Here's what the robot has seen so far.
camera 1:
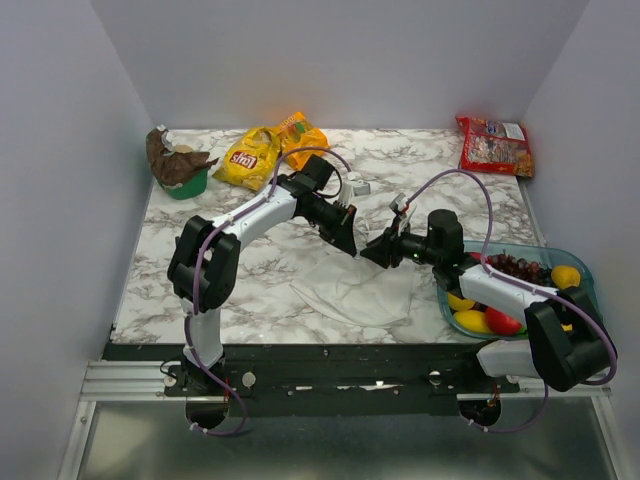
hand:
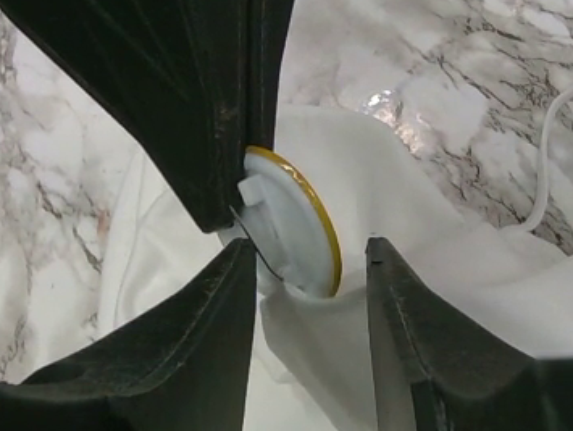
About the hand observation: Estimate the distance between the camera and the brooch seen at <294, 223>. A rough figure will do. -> About 5 inches.
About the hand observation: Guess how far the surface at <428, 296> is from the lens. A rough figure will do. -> About 4 inches.
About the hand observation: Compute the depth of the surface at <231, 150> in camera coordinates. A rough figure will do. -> About 5 inches.
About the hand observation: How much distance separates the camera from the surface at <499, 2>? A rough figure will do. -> About 11 inches.
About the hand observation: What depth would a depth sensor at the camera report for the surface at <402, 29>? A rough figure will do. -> About 12 inches.
